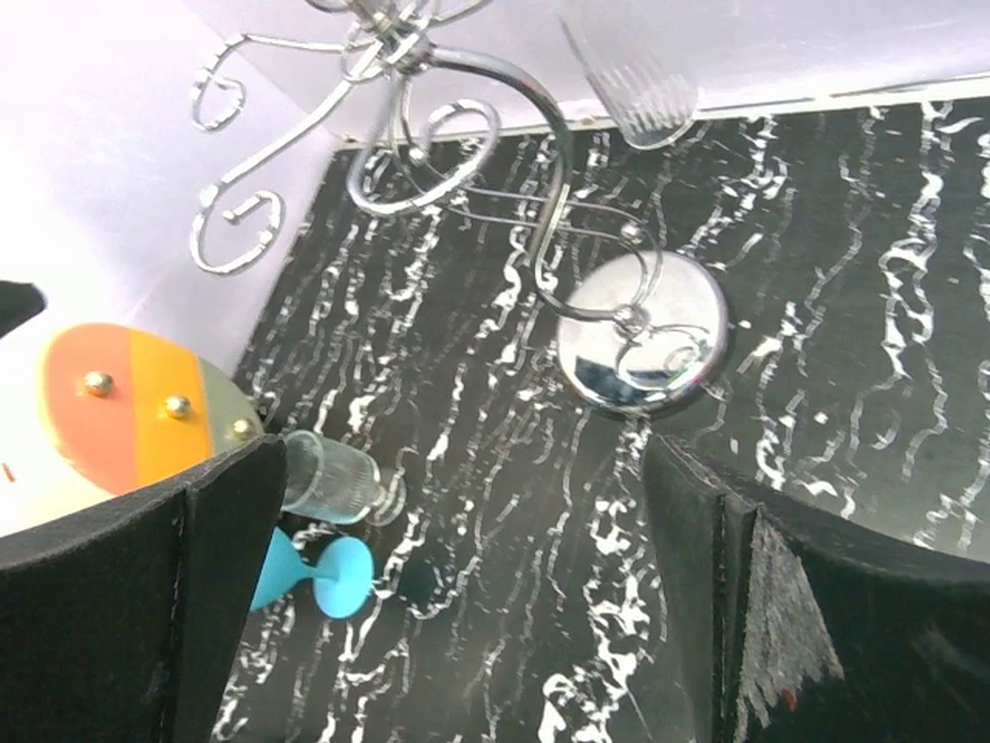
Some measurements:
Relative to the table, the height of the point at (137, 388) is 17.0 cm.
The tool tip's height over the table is 32.5 cm.
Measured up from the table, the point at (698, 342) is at 2.0 cm.
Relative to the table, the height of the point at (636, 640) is 0.0 cm.
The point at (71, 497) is 20.9 cm above the table.
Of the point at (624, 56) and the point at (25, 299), the point at (25, 299) is higher.
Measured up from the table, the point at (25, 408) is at 25.1 cm.
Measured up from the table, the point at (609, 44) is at 6.8 cm.
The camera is 44.2 cm above the table.
